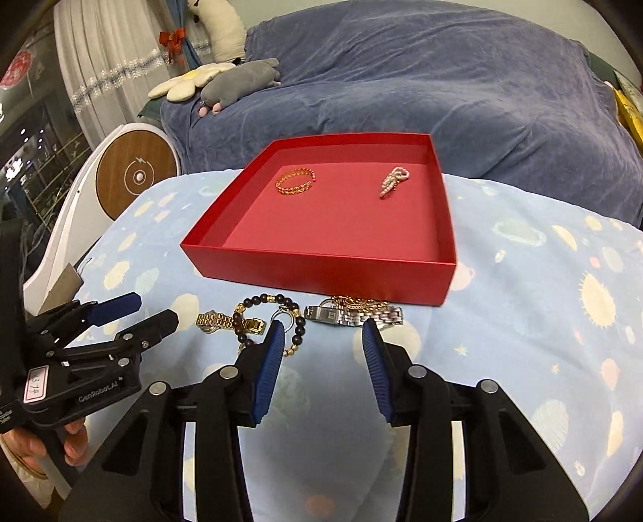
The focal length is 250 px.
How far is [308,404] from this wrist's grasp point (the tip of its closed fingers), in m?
0.07

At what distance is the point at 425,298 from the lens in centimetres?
17.9

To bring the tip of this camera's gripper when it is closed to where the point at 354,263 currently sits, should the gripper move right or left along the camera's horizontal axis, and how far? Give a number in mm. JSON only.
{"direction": "right", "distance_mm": 21}

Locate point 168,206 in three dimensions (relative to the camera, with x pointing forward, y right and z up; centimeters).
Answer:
(39.9, -29.2, 10.5)

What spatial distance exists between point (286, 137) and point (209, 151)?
1.358 ft

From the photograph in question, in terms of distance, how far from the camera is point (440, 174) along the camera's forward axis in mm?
217

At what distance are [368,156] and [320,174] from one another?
0.255 ft

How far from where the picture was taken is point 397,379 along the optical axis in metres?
0.07

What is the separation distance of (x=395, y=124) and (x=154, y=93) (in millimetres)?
1219

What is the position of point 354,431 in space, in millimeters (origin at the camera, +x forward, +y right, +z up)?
(135, 22, -113)

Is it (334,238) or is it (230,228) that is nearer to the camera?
(334,238)

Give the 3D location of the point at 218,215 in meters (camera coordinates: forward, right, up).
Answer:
(0.267, -0.120, 0.053)

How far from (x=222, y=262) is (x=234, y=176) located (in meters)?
0.26

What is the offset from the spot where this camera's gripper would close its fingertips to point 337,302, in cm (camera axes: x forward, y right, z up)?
(6.9, 1.2, 0.3)

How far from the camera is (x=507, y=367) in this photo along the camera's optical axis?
134mm

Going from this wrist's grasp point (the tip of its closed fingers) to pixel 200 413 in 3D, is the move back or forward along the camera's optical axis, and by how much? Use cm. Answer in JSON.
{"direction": "back", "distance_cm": 7.6}

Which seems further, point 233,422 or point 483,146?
point 483,146

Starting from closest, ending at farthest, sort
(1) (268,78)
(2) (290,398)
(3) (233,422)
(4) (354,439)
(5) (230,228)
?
(3) (233,422)
(4) (354,439)
(2) (290,398)
(5) (230,228)
(1) (268,78)

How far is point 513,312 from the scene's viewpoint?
0.16m

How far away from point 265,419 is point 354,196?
25.9cm

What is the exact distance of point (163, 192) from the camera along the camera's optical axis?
1.507ft

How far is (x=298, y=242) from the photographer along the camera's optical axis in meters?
0.26

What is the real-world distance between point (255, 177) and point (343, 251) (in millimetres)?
181

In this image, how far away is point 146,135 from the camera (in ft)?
2.67

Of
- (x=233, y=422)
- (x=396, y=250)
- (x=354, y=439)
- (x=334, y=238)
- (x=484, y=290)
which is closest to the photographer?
(x=233, y=422)

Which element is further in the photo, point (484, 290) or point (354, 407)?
point (484, 290)

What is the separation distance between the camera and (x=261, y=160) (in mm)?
336
